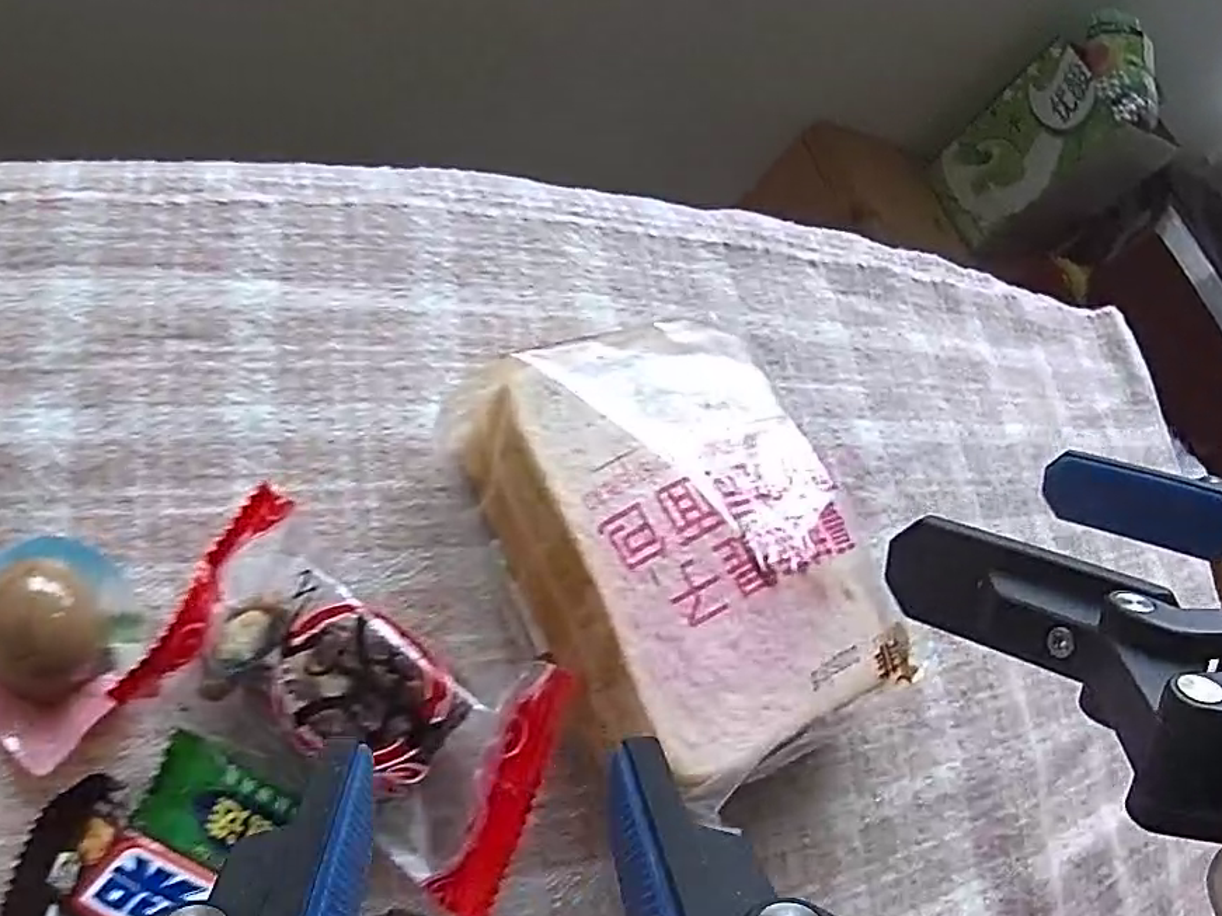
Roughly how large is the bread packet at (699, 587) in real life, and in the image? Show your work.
Real size ~ 10.5 cm
Edge pixels: (581, 339), (783, 762)
Size in pixels = sqrt((783 - 581)**2 + (762 - 339)**2) = 469 px
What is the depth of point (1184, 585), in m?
0.319
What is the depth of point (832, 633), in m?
0.177
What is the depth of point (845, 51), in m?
0.666
